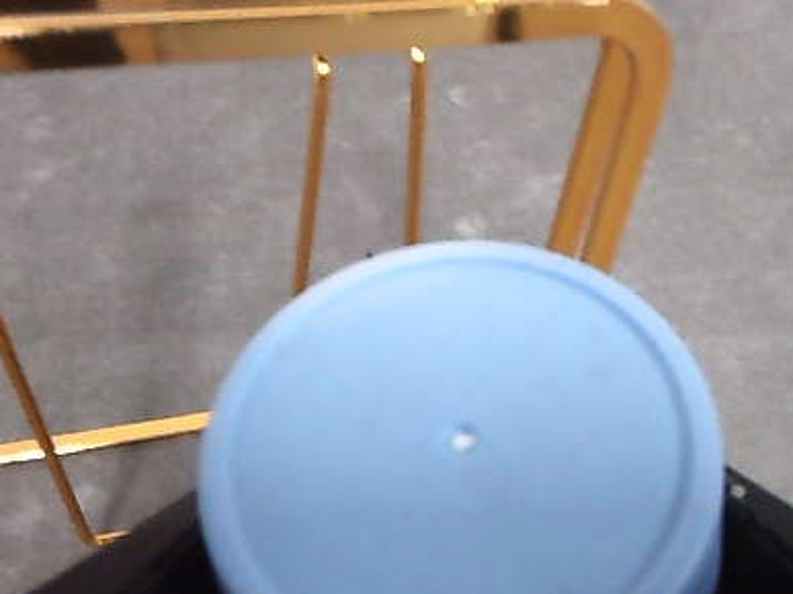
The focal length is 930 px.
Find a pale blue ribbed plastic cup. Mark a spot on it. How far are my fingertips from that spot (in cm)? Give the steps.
Where the fingertips would meet: at (473, 500), depth ≈ 13.3 cm
Pale blue ribbed plastic cup: at (462, 463), depth ≈ 9.7 cm
Ahead = object depth - fingertip depth = 9.7 - 13.3 = -3.6 cm
Right of the fingertips ≈ -0.1 cm
Down from the fingertips ≈ -1.1 cm
Total distance = √(ahead² + right² + down²) = √((-3.6)² + (-0.1)² + (-1.1)²) = 3.8 cm
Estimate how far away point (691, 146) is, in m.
0.41
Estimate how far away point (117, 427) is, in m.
0.28
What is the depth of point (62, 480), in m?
0.25
